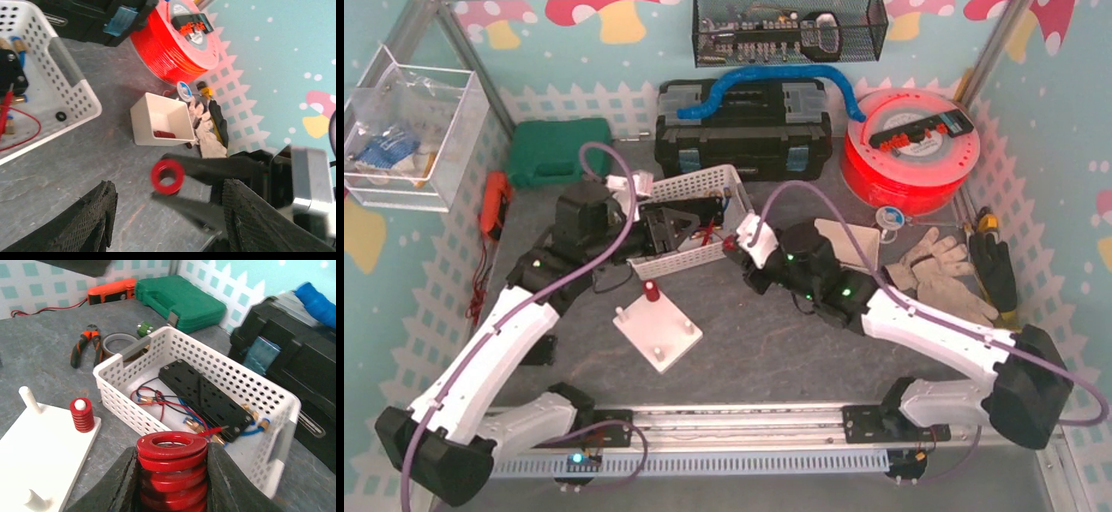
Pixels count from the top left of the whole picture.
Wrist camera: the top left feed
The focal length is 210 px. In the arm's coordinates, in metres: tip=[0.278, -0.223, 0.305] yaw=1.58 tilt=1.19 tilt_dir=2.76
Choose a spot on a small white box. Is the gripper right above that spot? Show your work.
Small white box: at (142, 123)
Spot straight below the gripper: (23, 251)
Error right in the image ≈ 0.134 m
Error up in the image ≈ 0.252 m
Image right, in the arm's axes = (cos(yaw), sin(yaw)) = (cos(1.58), sin(1.58)) = (-0.009, 1.000)
Image up, in the arm's axes = (-sin(yaw), cos(yaw)) = (-1.000, -0.009)
Move = error right × image right + error up × image up = 0.134 × (-0.009, 1.000) + 0.252 × (-1.000, -0.009) = (-0.253, 0.132) m
Target = tip + move = (0.278, -0.223) + (-0.253, 0.132) = (0.025, -0.091) m
Length of the move = √((-0.253)² + 0.132²) = 0.285 m
Lined up (within 0.02 m)? 0.285 ≥ 0.02, so no
